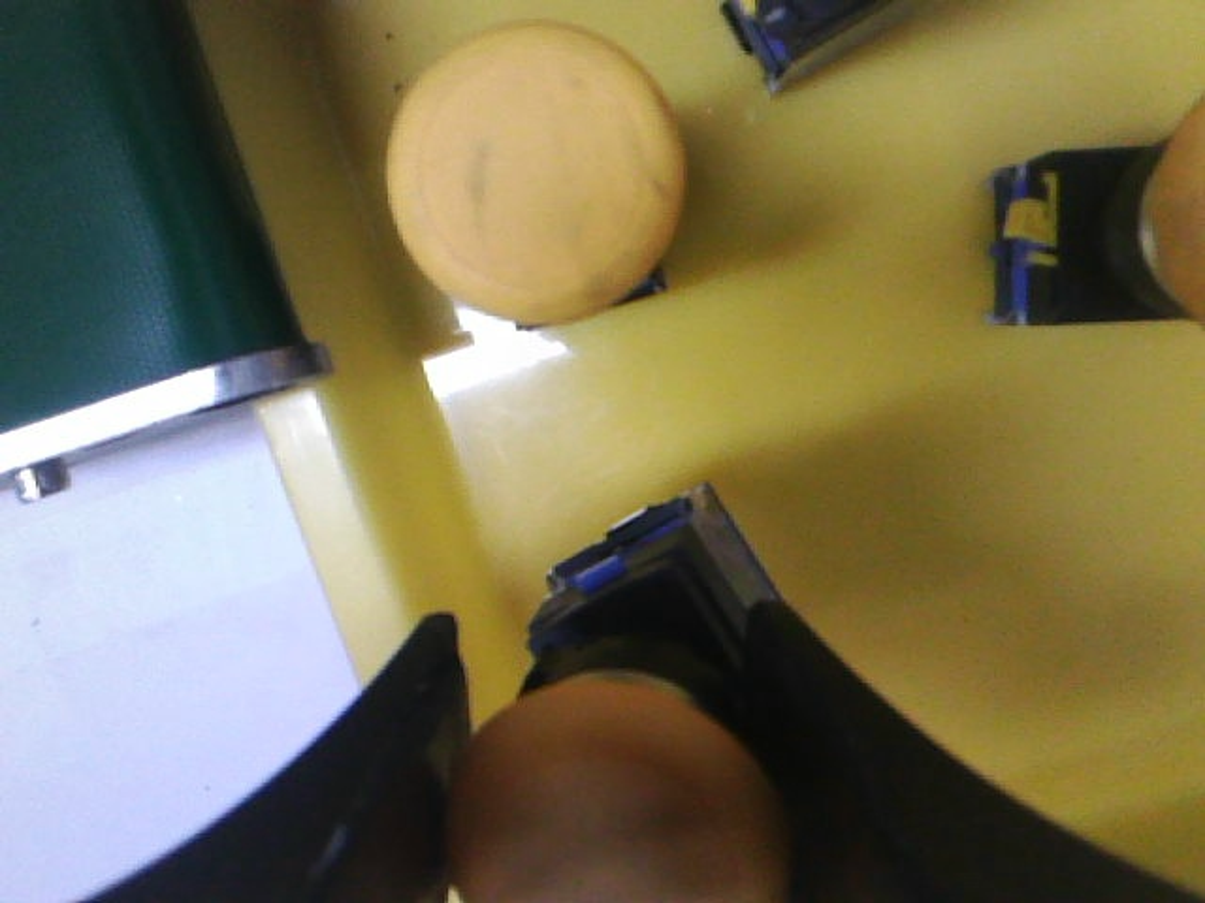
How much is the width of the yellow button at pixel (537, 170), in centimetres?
Around 3.8 cm.

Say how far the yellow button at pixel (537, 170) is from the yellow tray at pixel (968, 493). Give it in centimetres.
Around 12.3 cm.

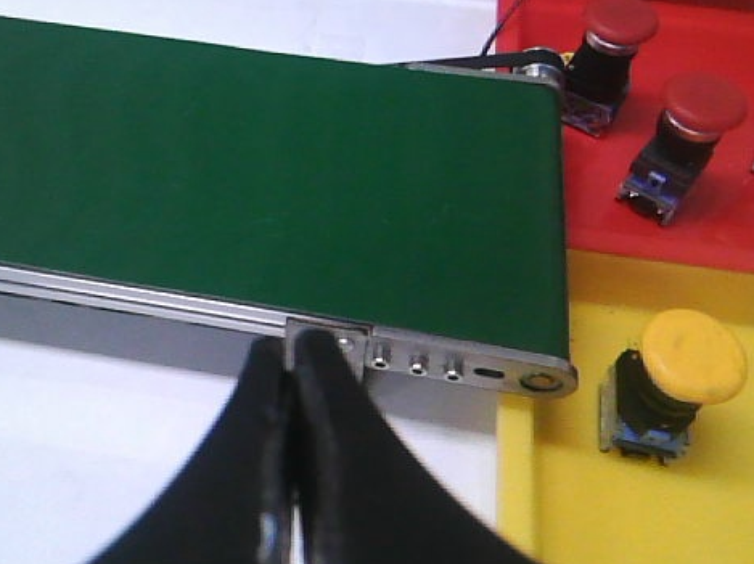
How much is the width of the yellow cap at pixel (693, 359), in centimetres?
Around 3.7 cm.

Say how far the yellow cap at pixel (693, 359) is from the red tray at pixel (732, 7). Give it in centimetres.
Around 32.8 cm.

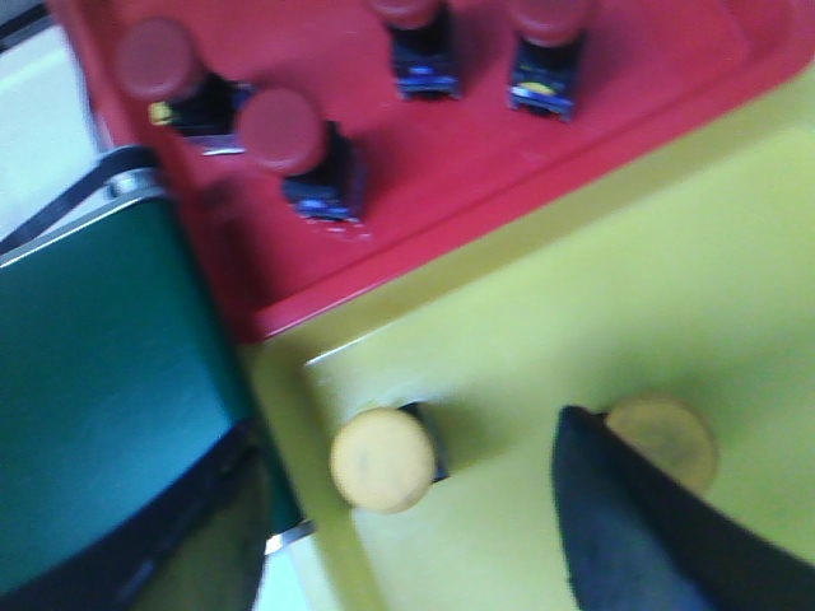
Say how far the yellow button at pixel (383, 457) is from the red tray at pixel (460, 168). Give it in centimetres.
Around 15.7 cm.

